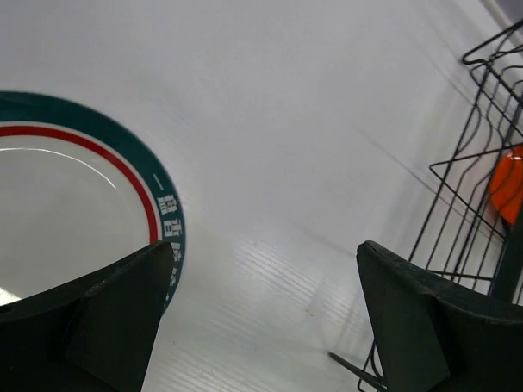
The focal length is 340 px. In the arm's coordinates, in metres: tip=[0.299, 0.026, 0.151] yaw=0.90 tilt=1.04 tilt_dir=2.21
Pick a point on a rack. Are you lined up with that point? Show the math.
Rack: at (482, 172)
Where the gripper would land if lowered straight down: (202, 247)
Gap right in the picture ~ 0.352 m
Gap up in the picture ~ 0.090 m
Picture right, in the arm's axes = (cos(yaw), sin(yaw)) = (cos(0.90), sin(0.90)) = (0.622, 0.783)
Picture up, in the arm's axes = (-sin(yaw), cos(yaw)) = (-0.783, 0.622)
Move = gap right * picture right + gap up * picture up = 0.352 * (0.622, 0.783) + 0.090 * (-0.783, 0.622) = (0.148, 0.332) m
Target = tip + move = (0.299, 0.026) + (0.148, 0.332) = (0.447, 0.358) m
Length of the move = sqrt(0.148**2 + 0.332**2) = 0.363 m
Lined up (within 0.02 m)? 0.363 >= 0.02, so no
